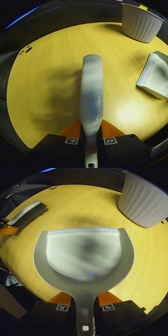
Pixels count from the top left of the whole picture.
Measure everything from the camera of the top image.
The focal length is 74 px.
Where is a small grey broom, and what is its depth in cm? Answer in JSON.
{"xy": [91, 93], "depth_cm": 10.0}
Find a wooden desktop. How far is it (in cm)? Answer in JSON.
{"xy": [46, 88], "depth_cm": 15.9}
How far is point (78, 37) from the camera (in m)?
0.21
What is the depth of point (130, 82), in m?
0.15
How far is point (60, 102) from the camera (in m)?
0.15
